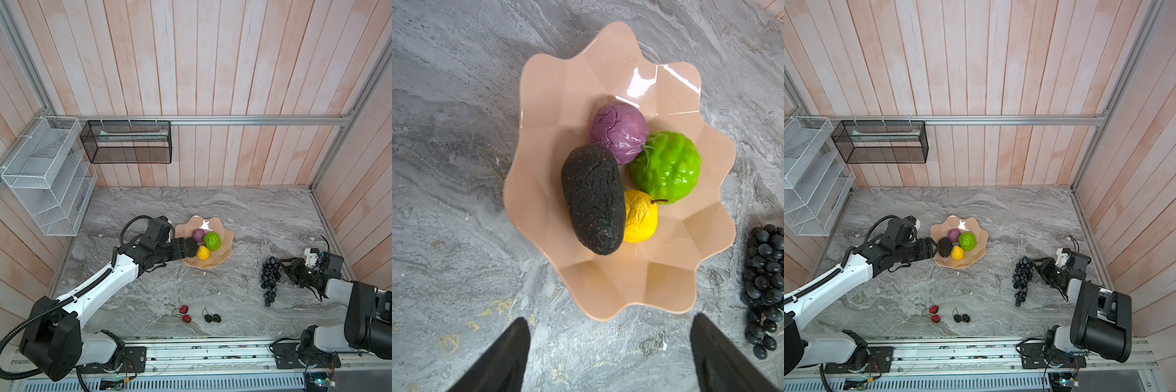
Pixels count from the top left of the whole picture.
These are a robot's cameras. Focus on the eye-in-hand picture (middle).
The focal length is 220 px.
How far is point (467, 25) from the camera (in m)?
0.203
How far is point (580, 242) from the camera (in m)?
0.207
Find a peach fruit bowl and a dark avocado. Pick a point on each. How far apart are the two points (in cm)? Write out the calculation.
Peach fruit bowl: pixel (561, 101), depth ≈ 19.9 cm
Dark avocado: pixel (593, 200), depth ≈ 17.5 cm
Difference across the image ≈ 8.9 cm
Depth difference = 19.9 - 17.5 = 2.4 cm
Straight-line distance = sqrt(difference across the image^2 + depth difference^2) = sqrt(8.9^2 + 2.4^2) = 9.2 cm
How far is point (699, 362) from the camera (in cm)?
8.5
